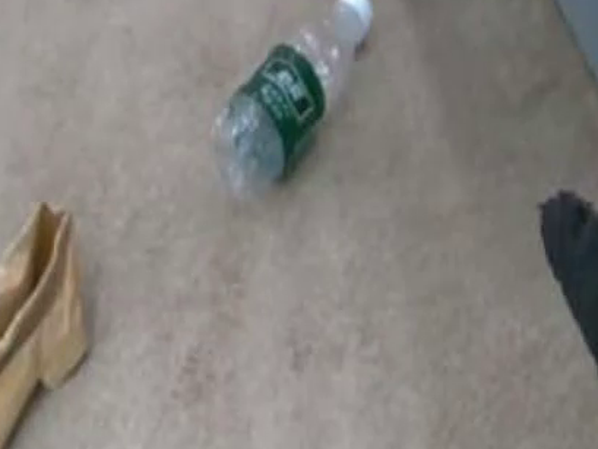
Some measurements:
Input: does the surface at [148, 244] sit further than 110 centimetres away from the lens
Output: No.
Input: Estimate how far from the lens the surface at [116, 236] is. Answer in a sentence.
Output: I'd estimate 58.0 centimetres.
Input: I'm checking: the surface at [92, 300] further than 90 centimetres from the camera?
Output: No.
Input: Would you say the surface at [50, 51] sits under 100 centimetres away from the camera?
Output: Yes.
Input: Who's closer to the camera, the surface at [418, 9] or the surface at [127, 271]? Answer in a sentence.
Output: That's the surface at [127, 271].
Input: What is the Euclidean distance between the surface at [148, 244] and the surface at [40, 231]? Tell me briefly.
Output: Roughly 8.9 centimetres.
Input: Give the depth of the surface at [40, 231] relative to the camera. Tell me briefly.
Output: 51.7 centimetres from the camera.
